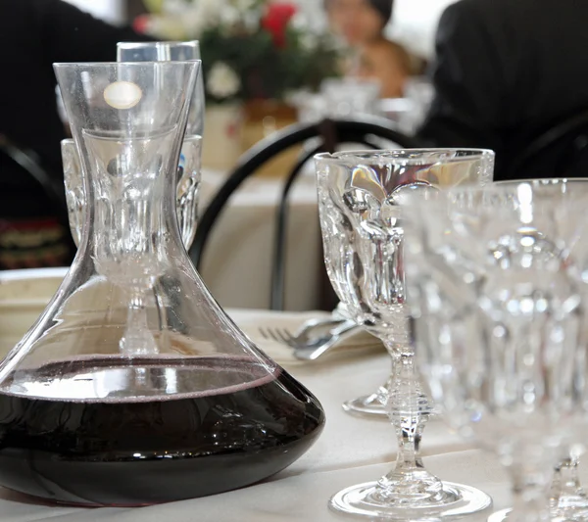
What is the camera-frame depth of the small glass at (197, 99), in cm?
135.3
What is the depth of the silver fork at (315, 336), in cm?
143.9
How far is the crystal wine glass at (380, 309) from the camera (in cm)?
106.1
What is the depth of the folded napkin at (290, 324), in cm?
144.0
